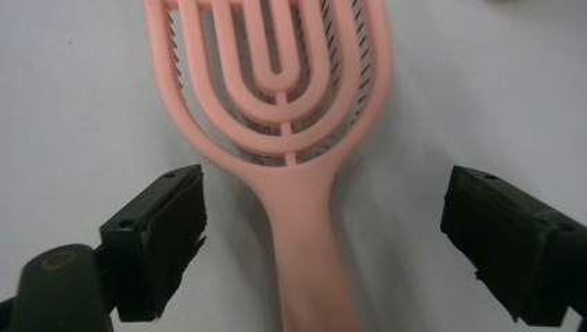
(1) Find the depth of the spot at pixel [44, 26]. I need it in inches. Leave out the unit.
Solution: 4.7
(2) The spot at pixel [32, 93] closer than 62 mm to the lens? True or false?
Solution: False
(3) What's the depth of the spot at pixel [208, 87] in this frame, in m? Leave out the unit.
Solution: 0.089
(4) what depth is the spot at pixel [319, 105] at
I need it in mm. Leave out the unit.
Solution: 98
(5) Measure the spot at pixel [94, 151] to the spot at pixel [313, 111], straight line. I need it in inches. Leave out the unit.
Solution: 3.4
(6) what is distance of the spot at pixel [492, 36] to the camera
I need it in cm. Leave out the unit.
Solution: 13.2
